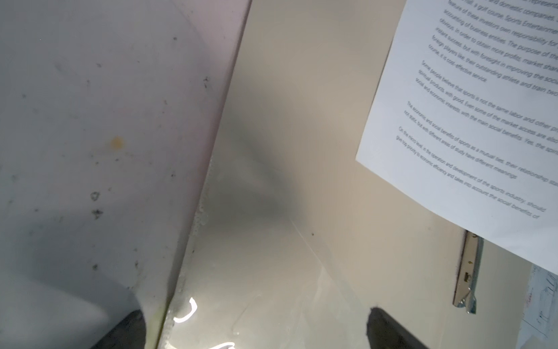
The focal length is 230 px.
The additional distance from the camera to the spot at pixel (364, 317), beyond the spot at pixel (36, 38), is 4.0 inches.
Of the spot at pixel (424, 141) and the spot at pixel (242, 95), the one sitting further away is the spot at pixel (424, 141).
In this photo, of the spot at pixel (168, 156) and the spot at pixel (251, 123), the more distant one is the spot at pixel (251, 123).
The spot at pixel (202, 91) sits 4.0 inches from the camera.
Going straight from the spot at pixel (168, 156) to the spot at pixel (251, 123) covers 1.7 inches.
